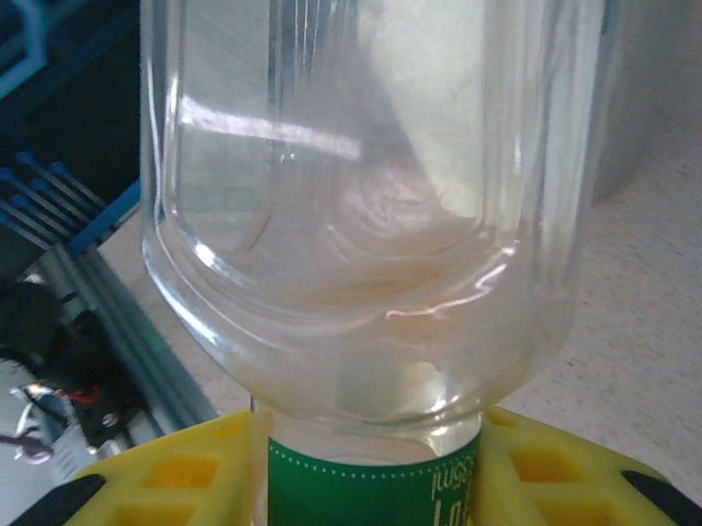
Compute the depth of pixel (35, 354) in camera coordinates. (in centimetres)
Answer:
40.6cm.
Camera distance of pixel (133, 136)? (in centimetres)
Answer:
72.0cm.
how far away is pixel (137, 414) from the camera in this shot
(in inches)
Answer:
17.9in.
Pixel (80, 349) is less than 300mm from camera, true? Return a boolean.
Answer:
False
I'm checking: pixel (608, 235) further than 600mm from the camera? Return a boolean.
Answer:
False
